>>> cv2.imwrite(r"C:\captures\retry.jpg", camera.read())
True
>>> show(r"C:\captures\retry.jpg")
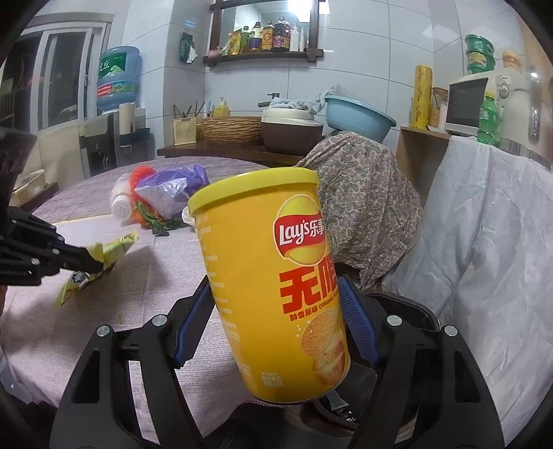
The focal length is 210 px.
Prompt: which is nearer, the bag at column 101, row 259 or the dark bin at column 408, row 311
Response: the bag

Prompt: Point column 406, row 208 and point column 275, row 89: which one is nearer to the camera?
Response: point column 406, row 208

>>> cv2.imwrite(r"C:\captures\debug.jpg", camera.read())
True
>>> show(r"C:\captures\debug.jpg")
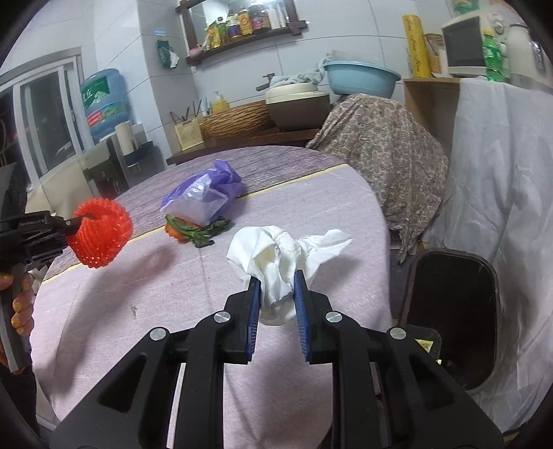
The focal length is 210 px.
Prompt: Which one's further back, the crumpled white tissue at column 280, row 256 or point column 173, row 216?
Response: point column 173, row 216

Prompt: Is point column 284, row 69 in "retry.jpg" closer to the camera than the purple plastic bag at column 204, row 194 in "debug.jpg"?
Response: nope

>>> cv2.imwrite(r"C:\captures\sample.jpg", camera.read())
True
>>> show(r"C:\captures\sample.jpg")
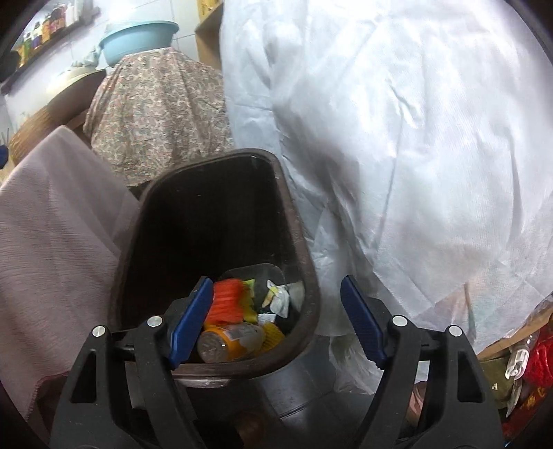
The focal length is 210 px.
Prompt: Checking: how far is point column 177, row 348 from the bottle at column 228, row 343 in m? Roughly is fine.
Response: 0.21 m

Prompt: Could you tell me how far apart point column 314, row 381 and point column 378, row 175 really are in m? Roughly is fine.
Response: 0.63 m

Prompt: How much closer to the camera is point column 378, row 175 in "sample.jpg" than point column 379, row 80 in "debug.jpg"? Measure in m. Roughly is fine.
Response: 0.49 m

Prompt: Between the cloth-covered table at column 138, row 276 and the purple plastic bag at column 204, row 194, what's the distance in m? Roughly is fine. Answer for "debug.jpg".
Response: 0.14 m

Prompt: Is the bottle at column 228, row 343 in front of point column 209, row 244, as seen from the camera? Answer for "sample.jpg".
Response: yep

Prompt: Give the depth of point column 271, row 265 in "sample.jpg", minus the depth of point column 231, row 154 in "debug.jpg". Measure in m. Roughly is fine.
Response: -0.11 m

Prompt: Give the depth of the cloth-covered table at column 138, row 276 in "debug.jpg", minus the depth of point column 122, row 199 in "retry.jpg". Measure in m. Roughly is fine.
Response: -0.04 m

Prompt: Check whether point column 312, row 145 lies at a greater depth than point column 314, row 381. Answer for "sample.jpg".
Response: nope

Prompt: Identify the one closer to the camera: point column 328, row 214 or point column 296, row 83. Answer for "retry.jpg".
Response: point column 328, row 214

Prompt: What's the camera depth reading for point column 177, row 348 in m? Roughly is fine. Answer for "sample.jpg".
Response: 0.06 m

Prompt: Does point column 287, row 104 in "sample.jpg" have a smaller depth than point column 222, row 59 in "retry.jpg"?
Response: yep

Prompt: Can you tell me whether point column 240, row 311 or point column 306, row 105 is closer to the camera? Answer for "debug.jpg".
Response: point column 240, row 311

